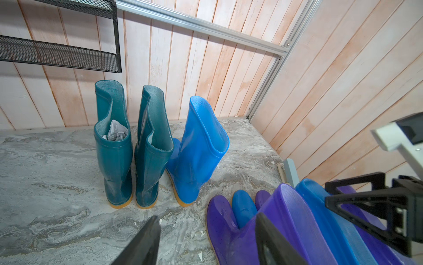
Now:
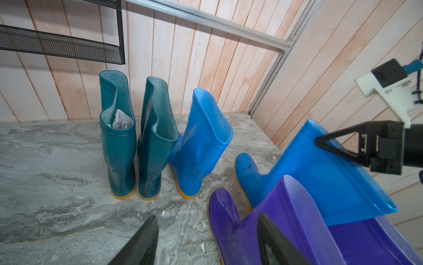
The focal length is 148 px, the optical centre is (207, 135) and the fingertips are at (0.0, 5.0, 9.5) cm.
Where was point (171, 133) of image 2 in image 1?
[167, 144]
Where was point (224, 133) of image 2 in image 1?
[220, 142]
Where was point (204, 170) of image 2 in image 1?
[201, 178]
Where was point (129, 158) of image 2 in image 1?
[125, 168]
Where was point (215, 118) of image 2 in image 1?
[212, 126]
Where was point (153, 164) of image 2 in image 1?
[149, 174]
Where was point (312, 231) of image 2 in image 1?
[310, 243]
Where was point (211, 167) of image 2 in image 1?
[208, 176]
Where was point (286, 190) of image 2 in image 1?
[282, 200]
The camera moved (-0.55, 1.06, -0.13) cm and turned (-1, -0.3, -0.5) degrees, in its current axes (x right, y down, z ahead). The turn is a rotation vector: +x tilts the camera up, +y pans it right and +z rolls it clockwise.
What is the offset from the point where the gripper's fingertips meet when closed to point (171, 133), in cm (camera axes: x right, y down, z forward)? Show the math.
Match in image 1: (167, 144)
Lens distortion: small
Corrected for the turn = (167, 144) rotated by (1, 0.3, 0.5) degrees = (168, 141)
Parallax in y = 141 - 133 = 8 px, too small to triangulate
Depth ≈ 23.5 cm
Right of the camera = (x - centre x) · depth / focal length = (171 - 207) · 23.5 / 148 = -5.7 cm
Down from the camera = (y - centre y) · depth / focal length = (133 - 135) · 23.5 / 148 = -0.3 cm
Offset = (right, down, depth) - fingertips = (-5.7, -0.3, 23.5) - (0.0, 5.0, 9.5) = (-5.7, -5.3, 14.0) cm
Would closing now pinch that exact spot? no
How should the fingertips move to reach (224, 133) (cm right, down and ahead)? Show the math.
Match in image 1: (220, 142)
Lens distortion: small
Corrected for the turn = (220, 142) rotated by (1, 0.3, 0.5) degrees = (221, 140)
Parallax in y = 140 - 133 = 7 px, too small to triangulate
Depth ≈ 28.9 cm
Right of the camera = (x - centre x) · depth / focal length = (224 - 207) · 28.9 / 148 = 3.3 cm
Down from the camera = (y - centre y) · depth / focal length = (133 - 135) · 28.9 / 148 = -0.4 cm
Offset = (right, down, depth) - fingertips = (3.3, -0.4, 28.9) - (0.0, 5.0, 9.5) = (3.3, -5.4, 19.4) cm
Would closing now pinch that exact spot? no
